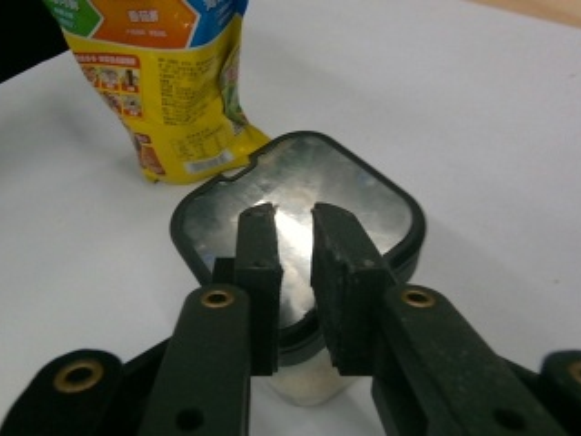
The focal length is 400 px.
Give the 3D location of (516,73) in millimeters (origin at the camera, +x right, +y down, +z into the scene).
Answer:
(164, -105, 297)

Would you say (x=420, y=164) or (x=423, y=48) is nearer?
(x=420, y=164)

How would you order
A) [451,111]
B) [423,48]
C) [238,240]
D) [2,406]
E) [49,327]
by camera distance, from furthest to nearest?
1. [423,48]
2. [451,111]
3. [49,327]
4. [2,406]
5. [238,240]

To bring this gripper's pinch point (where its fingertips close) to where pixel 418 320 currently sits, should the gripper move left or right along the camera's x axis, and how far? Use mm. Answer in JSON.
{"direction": "right", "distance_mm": 20}

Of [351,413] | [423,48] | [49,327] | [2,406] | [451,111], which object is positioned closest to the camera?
[351,413]

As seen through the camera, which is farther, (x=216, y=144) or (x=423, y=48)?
(x=423, y=48)

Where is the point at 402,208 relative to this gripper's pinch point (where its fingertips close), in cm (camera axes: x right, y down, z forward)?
(3.4, -1.0, 1.4)

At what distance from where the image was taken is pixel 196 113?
227mm

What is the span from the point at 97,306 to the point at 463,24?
36.4 cm

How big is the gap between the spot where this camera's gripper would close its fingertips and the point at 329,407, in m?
0.104

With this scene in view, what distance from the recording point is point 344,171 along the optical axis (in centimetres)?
14.9

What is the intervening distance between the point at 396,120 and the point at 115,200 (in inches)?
8.35

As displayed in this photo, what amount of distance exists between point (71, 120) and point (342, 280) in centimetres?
36.2

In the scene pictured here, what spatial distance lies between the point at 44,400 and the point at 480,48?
366 millimetres

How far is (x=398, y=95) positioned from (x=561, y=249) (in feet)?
0.508

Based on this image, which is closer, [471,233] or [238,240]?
[238,240]

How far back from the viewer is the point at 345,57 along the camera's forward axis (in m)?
0.347

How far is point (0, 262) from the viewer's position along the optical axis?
10.39 inches

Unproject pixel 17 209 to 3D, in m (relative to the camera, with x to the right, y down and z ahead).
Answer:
(-0.214, -0.006, 0.293)

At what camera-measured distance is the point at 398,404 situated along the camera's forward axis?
69mm

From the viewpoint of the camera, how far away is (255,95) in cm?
33.4

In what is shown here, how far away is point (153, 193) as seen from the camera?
28.1cm

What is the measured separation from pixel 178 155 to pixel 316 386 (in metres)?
0.161

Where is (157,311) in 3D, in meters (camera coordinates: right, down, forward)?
(-0.077, 0.054, 0.221)

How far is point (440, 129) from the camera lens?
27.4cm

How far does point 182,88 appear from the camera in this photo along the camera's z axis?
0.696 ft

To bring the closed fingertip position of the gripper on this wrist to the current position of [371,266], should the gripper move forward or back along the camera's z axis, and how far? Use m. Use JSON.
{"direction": "back", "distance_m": 0.036}
